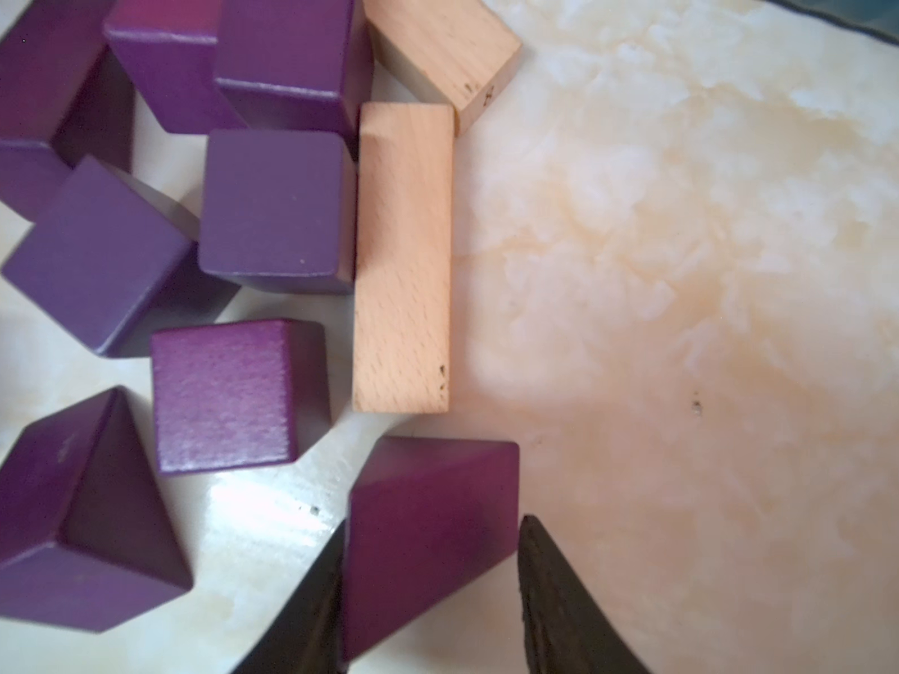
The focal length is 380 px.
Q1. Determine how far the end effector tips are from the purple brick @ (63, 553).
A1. Looks like 8.1 cm.

